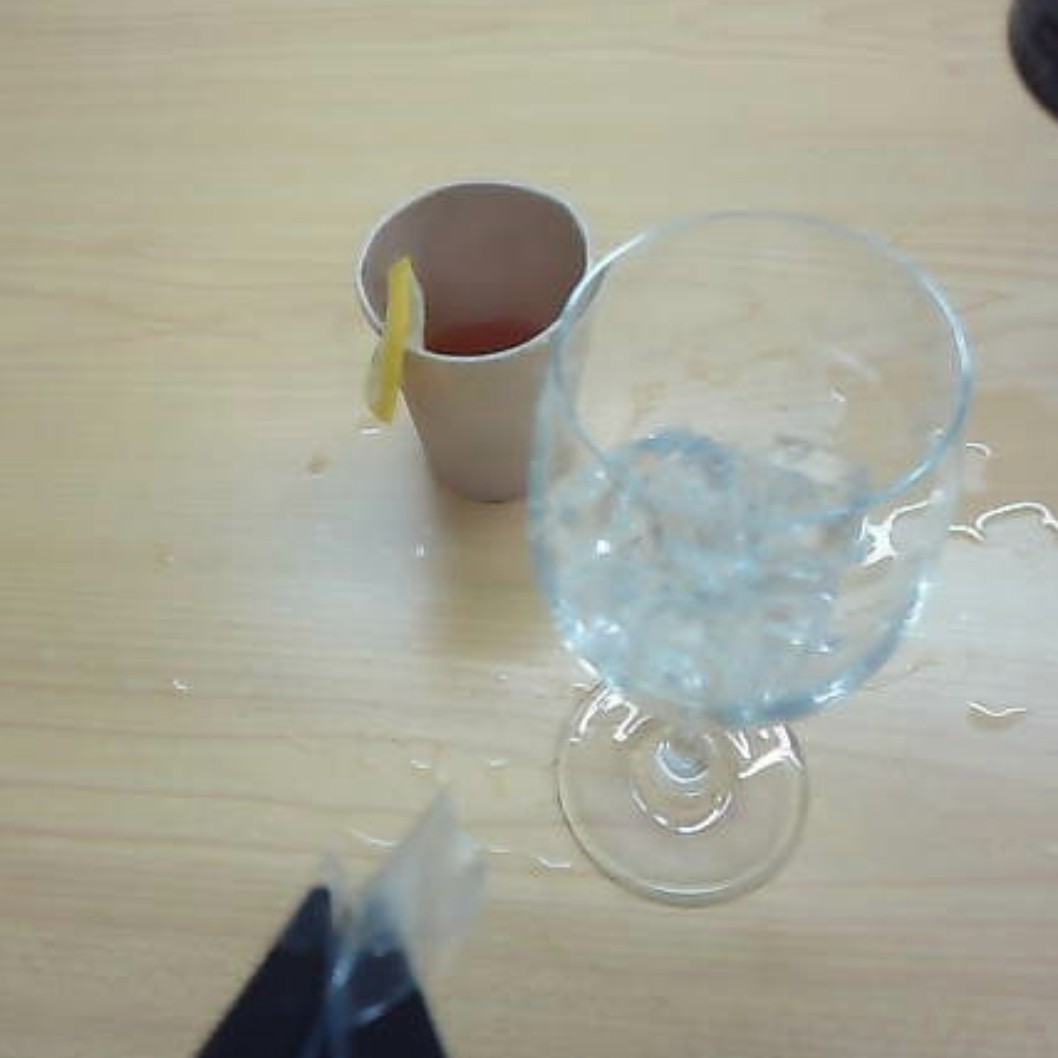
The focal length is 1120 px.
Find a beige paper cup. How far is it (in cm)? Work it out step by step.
Position in the image: (499, 256)
Opposite edges: (422, 445), (495, 182)
Apparent size = sqrt((495 - 422)**2 + (445 - 182)**2) = 273 px
Physical size ~ 9.0 cm
Distance from the camera = focal length * physical size / apparent size = 1120 * 9.0 / 273 = 36.9 cm
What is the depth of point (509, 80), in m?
0.54
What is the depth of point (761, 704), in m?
0.21
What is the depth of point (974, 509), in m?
0.39
